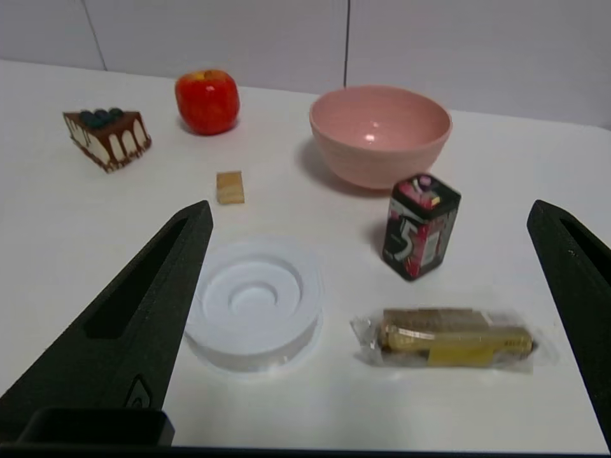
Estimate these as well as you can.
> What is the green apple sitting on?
The apple is red; it's on a white table.
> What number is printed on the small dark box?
The number 5
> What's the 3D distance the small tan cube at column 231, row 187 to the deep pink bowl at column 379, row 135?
approx 19.7 cm
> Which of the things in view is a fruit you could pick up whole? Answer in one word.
Apple
